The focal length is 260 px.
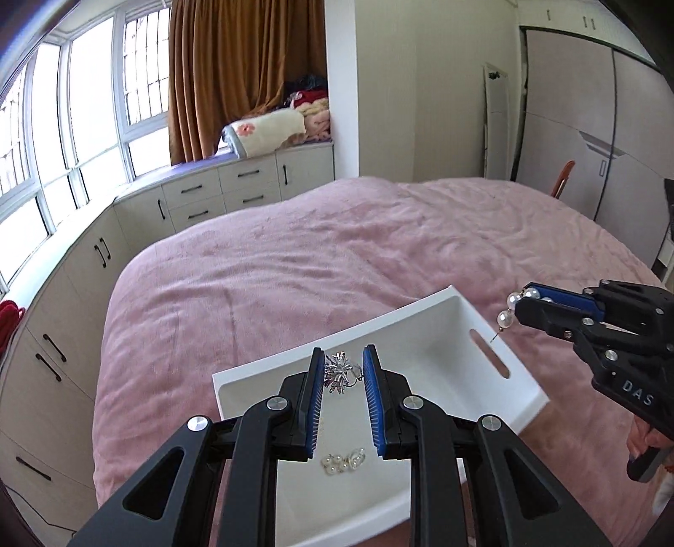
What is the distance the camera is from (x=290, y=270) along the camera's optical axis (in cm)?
48.5

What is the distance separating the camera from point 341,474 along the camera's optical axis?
234 mm

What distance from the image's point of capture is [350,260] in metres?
0.502

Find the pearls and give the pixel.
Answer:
[511,305]

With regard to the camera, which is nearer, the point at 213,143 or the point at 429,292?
the point at 429,292

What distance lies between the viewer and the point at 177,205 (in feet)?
4.150

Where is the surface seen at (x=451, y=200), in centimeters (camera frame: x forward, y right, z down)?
(76.2, 36.8, -29.7)

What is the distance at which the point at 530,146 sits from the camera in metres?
1.623

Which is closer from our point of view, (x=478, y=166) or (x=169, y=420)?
(x=169, y=420)

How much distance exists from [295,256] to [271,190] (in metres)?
1.164

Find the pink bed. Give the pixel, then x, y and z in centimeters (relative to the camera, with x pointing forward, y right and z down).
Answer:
(295, 253), at (52.3, -9.0, -7.7)

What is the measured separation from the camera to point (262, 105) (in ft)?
4.703

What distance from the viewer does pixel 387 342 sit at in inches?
11.07

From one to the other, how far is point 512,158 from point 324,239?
2342 millimetres

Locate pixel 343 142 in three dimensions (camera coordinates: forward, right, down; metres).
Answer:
(1.333, 0.026, -0.863)

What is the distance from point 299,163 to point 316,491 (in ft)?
5.268

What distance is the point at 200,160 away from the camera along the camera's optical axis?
55.33 inches

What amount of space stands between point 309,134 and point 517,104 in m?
1.910

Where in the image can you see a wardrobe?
[590, 125]

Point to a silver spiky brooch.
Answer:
(338, 373)

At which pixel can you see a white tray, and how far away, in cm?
(447, 324), 32.1 cm

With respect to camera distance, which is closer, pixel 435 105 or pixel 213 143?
pixel 435 105
